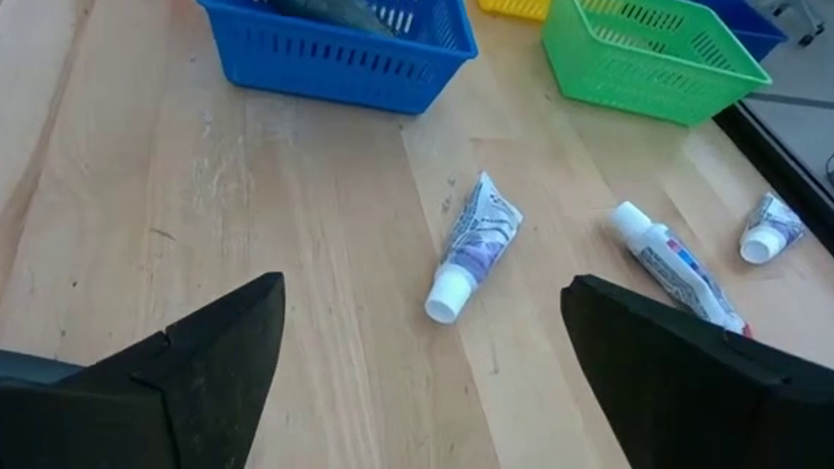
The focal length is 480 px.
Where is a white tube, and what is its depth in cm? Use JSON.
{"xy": [473, 243], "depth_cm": 22.9}
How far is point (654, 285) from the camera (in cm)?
26.6
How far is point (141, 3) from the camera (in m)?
0.312
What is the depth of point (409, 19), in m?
0.346
